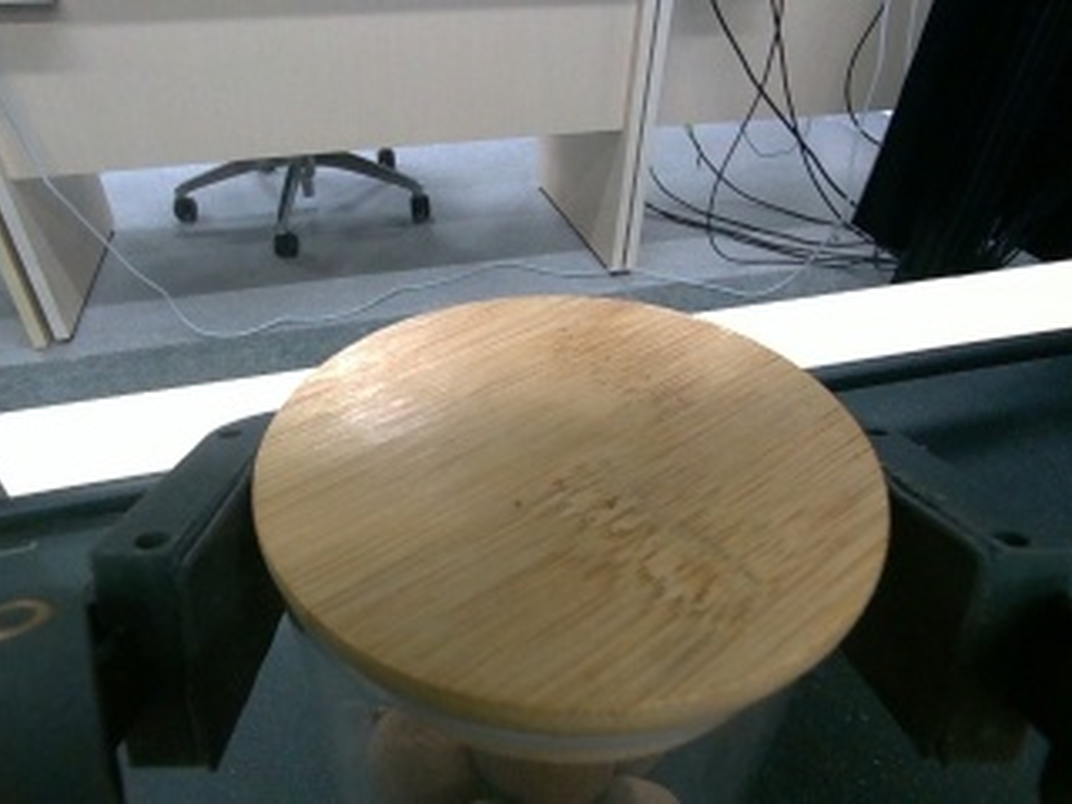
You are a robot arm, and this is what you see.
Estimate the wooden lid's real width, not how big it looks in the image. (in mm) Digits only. 54
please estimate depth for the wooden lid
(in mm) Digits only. 61
